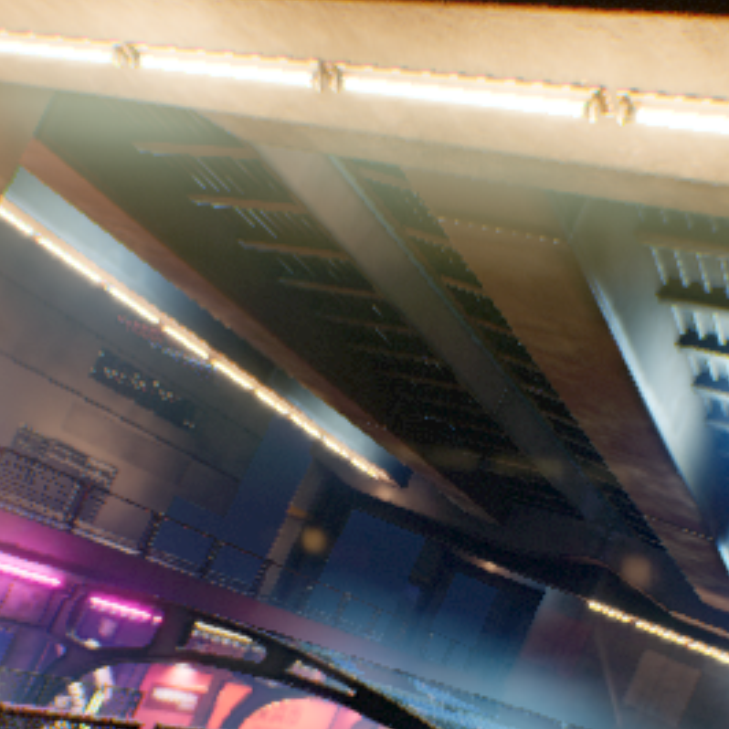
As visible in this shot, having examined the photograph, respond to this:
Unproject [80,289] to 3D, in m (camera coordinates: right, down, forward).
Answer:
(-13.19, -2.99, 44.85)

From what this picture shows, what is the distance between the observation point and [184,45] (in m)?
8.51

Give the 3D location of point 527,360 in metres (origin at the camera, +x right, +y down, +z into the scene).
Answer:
(3.98, 0.03, 21.34)

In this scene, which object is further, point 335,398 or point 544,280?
point 335,398

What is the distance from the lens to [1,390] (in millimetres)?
42519

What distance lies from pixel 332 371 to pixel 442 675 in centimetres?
1856

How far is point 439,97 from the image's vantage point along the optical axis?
6962mm

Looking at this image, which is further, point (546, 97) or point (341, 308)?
point (341, 308)

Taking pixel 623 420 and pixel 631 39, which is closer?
pixel 631 39

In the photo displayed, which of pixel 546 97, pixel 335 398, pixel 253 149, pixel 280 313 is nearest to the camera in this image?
pixel 546 97

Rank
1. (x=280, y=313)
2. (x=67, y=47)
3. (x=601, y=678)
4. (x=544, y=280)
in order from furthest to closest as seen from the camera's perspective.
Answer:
1. (x=601, y=678)
2. (x=280, y=313)
3. (x=544, y=280)
4. (x=67, y=47)

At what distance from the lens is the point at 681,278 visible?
46.2ft

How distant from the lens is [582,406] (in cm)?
1727

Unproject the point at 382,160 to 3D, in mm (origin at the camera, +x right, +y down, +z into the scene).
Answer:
(245, -2052, 10075)

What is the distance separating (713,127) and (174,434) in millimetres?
47222

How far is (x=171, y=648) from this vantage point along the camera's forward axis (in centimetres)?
1847

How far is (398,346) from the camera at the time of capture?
2568cm

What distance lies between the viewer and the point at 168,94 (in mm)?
9610

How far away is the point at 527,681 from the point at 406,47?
4233 centimetres

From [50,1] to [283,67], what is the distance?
8.36ft

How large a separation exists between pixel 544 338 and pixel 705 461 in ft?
23.3

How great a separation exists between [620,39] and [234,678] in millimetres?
24783

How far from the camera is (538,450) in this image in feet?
99.7
